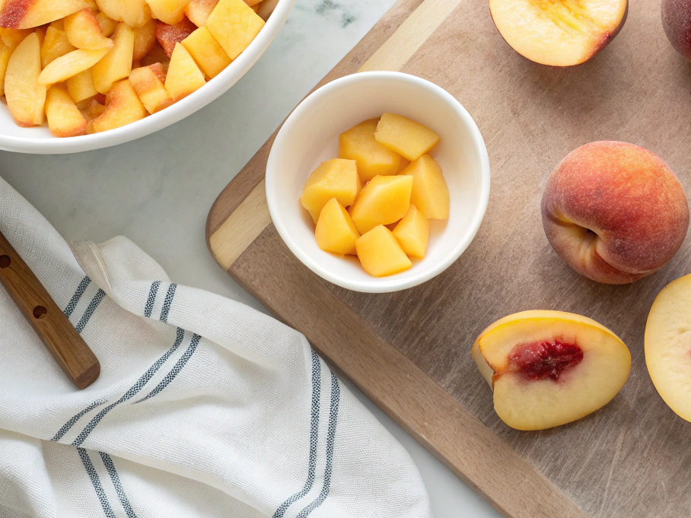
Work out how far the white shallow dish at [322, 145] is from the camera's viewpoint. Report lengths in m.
I'd estimate 0.564 m.

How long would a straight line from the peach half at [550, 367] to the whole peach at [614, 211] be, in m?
Somewhere around 0.083 m.

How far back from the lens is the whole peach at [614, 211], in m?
0.506 m or so.

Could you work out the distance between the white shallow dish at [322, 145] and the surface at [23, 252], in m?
Estimated: 0.162 m.

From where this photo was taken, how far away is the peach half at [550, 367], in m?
I'd estimate 0.529 m.

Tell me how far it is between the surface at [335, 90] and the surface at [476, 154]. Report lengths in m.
My estimate is 0.074 m.

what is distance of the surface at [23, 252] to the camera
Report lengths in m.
0.563 m from the camera.

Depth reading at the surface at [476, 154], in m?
Estimated at 0.523 m.

